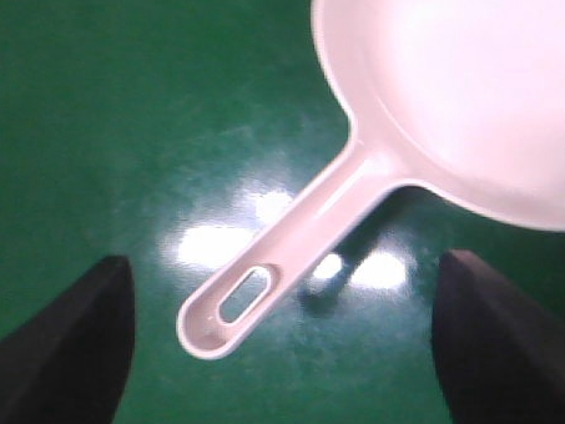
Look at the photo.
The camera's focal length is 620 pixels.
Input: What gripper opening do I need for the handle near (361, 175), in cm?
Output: 2.8 centimetres
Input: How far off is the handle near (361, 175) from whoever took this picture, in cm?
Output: 28.5 centimetres
